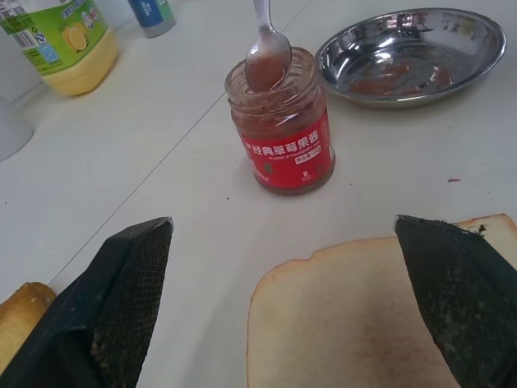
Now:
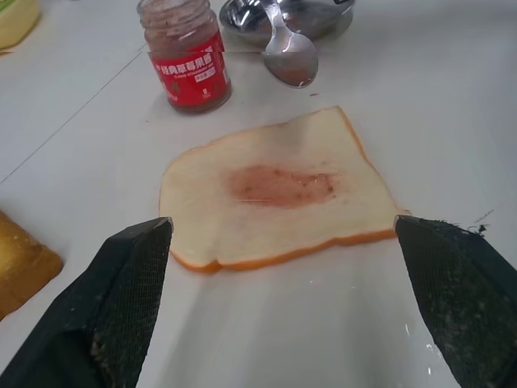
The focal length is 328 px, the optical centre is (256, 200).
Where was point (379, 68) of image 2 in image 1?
out of view
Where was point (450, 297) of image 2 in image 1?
on the gripper
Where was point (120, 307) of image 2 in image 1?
on the gripper
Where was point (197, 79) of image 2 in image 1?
[298, 161]
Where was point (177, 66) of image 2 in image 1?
[273, 148]
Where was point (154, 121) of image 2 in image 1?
[238, 200]
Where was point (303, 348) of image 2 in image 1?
out of view
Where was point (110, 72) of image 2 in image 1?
[186, 125]
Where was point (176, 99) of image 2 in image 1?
[266, 179]
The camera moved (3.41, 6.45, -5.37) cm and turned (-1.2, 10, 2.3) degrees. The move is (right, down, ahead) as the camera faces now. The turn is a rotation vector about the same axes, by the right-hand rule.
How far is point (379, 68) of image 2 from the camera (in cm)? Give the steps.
Match in image 1: out of view, so can't triangulate
Depth ≈ 26.5 cm
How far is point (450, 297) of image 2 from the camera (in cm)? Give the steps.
Match in image 1: it moves with the camera, so can't triangulate
Depth ≈ 7.5 cm
